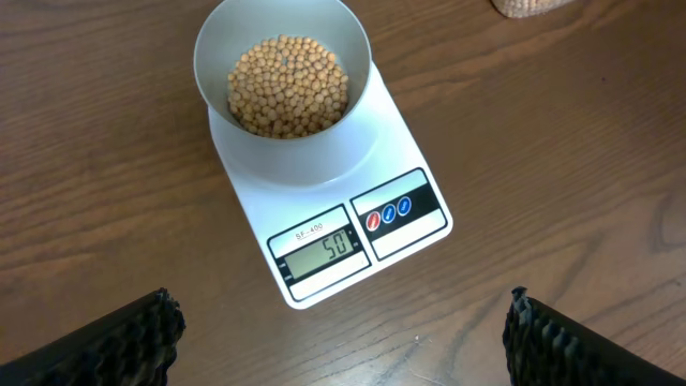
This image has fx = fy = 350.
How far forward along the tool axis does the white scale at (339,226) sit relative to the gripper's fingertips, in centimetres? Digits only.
17.0
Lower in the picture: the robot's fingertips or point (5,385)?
point (5,385)
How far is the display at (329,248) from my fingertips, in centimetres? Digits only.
18.4
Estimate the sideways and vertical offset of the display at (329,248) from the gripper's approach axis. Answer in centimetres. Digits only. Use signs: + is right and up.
-1.2, -9.0
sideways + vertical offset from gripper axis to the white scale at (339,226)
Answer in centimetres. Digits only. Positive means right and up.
-0.5, -7.5
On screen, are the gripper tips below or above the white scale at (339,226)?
below
